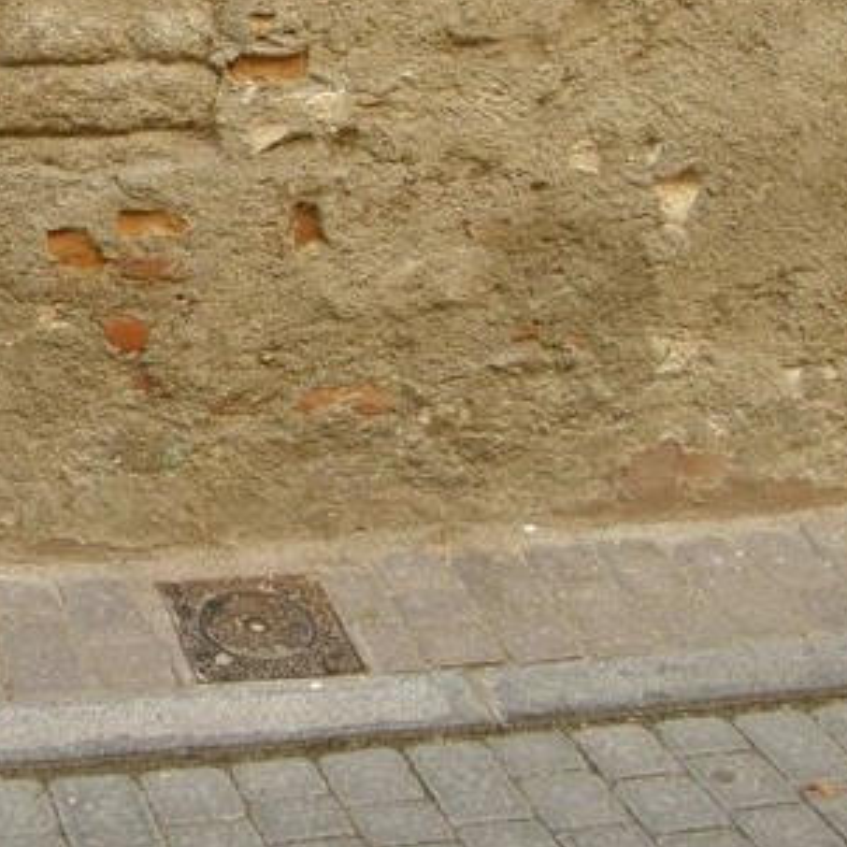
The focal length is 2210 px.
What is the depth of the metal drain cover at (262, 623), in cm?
360.5
